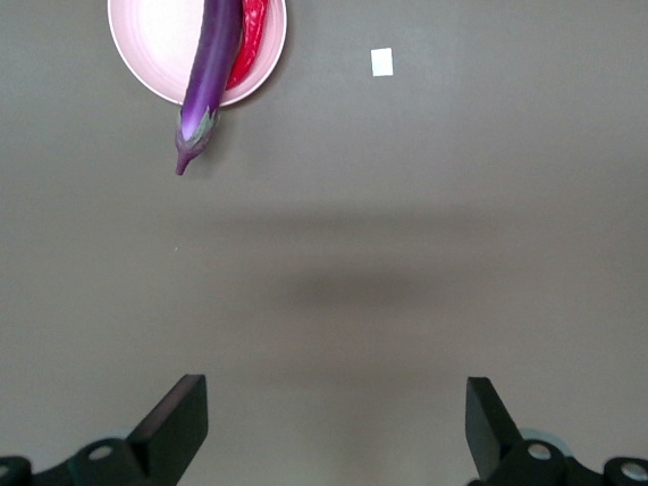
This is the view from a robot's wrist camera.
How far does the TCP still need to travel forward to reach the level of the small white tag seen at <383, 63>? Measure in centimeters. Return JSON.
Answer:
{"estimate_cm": 37.7}
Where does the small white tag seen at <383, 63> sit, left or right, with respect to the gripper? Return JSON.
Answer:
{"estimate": "right"}
